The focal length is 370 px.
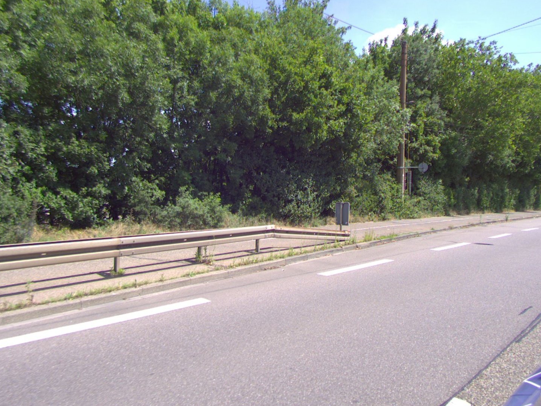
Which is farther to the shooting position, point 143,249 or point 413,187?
point 413,187

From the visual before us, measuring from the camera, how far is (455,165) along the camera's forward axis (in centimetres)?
3281

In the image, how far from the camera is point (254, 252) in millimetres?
9383

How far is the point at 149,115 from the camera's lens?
11596mm

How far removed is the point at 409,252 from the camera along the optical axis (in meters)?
10.9

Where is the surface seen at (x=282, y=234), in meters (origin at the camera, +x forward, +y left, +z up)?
(9.80, -0.30, -0.80)

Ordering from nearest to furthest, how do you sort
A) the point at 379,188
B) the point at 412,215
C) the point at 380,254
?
the point at 380,254
the point at 379,188
the point at 412,215

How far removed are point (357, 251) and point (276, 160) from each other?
6.22m

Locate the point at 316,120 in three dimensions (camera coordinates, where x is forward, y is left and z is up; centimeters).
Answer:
(1495, -178, 314)

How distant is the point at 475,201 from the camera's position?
36.9 meters

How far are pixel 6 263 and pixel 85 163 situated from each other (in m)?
6.25

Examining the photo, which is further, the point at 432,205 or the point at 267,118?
the point at 432,205

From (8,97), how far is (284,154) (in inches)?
418

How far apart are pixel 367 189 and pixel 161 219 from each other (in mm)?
13491

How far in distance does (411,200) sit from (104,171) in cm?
2116

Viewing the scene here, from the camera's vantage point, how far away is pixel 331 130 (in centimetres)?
1720

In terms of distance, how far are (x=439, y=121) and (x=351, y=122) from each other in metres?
16.1

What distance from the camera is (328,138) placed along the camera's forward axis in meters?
17.6

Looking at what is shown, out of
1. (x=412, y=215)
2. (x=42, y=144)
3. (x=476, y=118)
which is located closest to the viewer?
(x=42, y=144)

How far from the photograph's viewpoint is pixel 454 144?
30.5m

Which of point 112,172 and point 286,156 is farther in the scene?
point 286,156

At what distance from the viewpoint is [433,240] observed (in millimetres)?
14414

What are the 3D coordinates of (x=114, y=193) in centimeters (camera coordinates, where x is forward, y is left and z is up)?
(1146, 496, 27)
